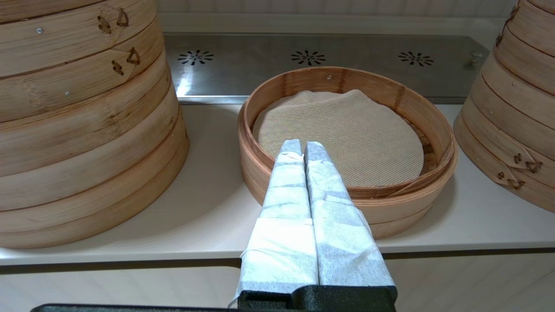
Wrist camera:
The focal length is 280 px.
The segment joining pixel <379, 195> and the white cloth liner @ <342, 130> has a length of 14cm.
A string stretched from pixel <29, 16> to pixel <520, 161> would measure 51cm.
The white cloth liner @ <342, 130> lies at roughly 40cm from the camera.
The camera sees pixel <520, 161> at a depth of 35cm.
